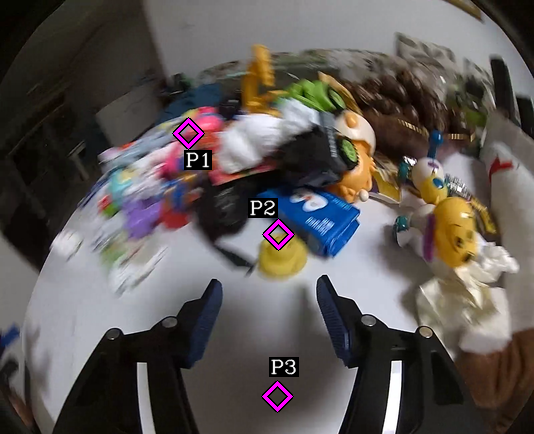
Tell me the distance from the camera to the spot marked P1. 20.6 centimeters
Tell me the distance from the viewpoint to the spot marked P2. 17.6 centimeters
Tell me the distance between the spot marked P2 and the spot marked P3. 12.7 centimeters
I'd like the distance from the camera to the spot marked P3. 9.8 centimeters
